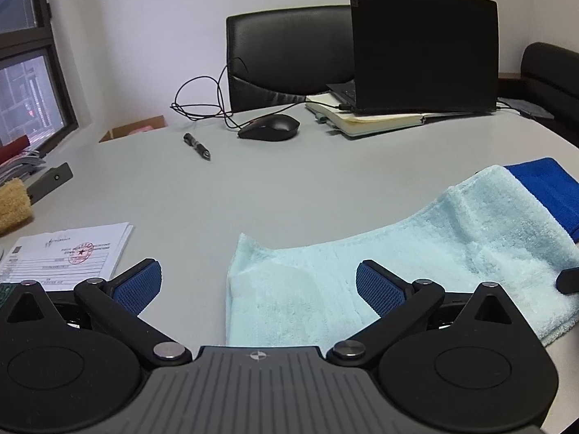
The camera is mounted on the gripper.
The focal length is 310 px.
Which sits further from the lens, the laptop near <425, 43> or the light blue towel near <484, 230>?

The laptop.

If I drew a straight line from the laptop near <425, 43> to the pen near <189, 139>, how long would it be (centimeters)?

44.4 centimetres.

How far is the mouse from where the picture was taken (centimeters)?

48.9 centimetres.

